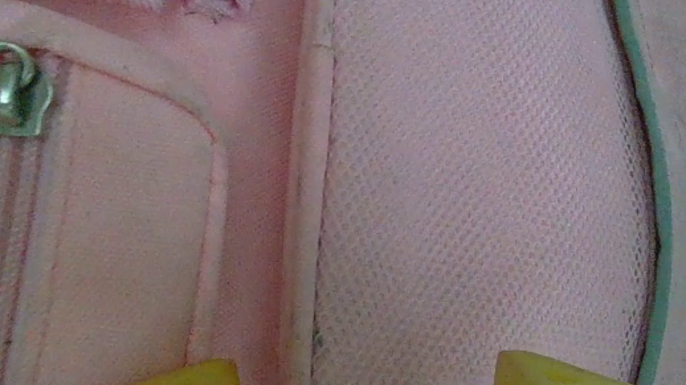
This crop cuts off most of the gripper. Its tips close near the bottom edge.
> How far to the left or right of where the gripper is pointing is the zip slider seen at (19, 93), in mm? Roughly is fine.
57 left
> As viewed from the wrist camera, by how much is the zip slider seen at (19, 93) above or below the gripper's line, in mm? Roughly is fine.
50 up
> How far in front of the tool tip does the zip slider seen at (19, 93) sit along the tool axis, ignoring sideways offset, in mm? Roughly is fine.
12
